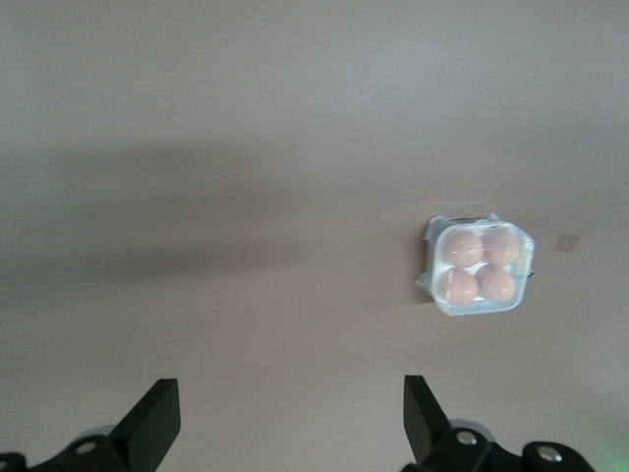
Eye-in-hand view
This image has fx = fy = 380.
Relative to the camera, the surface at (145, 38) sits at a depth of 34.9 centimeters.
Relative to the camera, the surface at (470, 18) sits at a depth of 38.6 centimeters.
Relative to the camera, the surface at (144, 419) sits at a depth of 11.9 centimeters.
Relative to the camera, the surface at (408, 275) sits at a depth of 47.1 centimeters.
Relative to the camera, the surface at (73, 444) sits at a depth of 10.5 centimeters.
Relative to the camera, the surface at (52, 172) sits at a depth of 37.4 centimeters.
